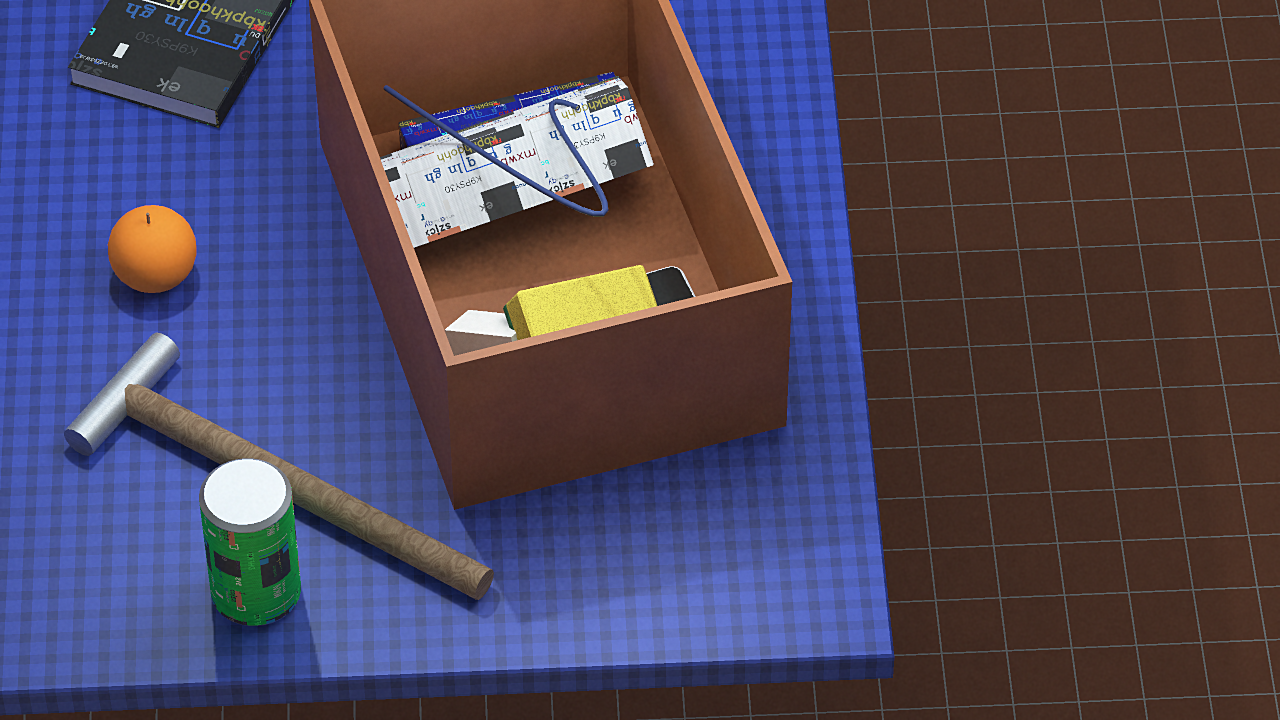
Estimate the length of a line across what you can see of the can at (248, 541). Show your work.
Actual size ≈ 6.5 cm
Edges: (205, 547), (295, 536)
Size in pixels = √((295 - 205)² + (547 - 536)²) = 91 px
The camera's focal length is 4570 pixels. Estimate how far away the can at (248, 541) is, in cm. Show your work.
Depth = focal length × actual size / size in pixels = 4570 × 6.5 / 91 = 326.4 cm
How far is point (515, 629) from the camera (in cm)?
331.7
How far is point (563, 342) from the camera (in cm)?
327.2
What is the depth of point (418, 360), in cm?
337.8
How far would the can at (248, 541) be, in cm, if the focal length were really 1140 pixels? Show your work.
Depth = focal length × actual size / size in pixels = 1140 × 6.5 / 91 = 81.4 cm
